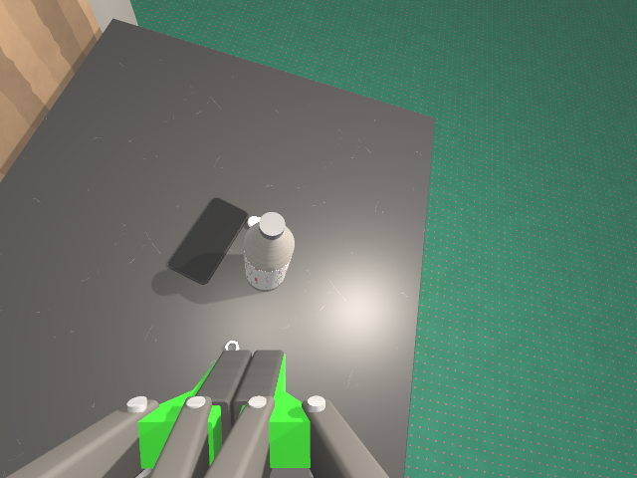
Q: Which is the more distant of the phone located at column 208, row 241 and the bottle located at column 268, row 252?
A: The phone.
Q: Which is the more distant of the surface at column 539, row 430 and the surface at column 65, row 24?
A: The surface at column 539, row 430.
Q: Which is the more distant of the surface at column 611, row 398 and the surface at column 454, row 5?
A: The surface at column 454, row 5.
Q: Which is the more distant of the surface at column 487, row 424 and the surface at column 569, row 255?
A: The surface at column 569, row 255.
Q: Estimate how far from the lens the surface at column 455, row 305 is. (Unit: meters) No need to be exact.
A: 1.4 metres.
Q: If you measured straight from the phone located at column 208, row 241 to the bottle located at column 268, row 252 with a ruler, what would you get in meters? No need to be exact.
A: 0.2 metres.
